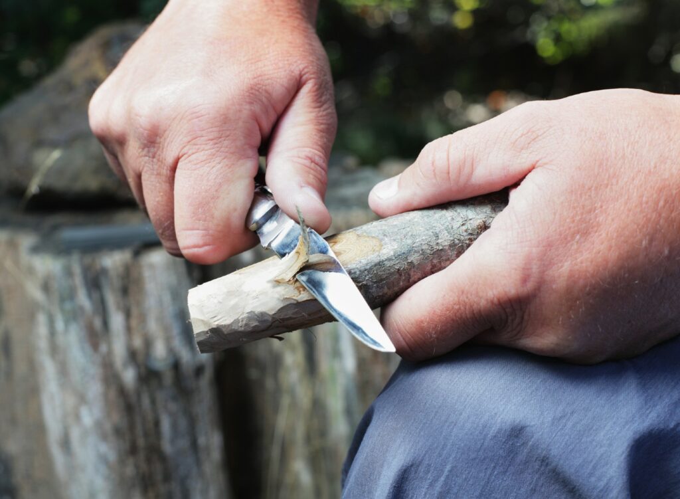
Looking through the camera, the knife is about 36.9 cm away.
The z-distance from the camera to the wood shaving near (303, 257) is 36.8 cm.
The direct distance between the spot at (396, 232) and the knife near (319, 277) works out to 3.7 cm.
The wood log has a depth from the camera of 37.7 cm.
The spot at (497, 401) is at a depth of 35.7 cm.
